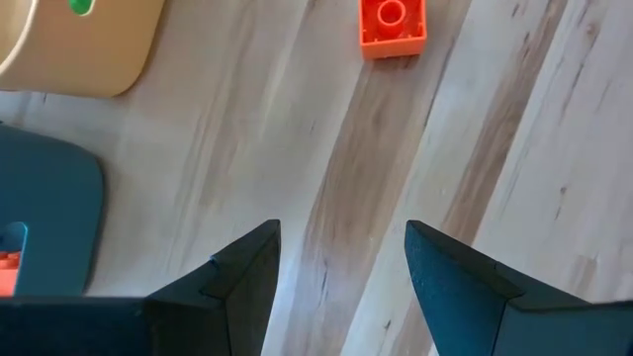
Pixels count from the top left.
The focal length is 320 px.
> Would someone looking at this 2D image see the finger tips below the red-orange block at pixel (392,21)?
yes
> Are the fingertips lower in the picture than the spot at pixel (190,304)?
no
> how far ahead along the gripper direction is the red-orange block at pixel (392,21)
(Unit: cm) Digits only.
8.5
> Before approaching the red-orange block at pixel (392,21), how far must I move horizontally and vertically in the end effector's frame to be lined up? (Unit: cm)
2.7 right, 7.7 up
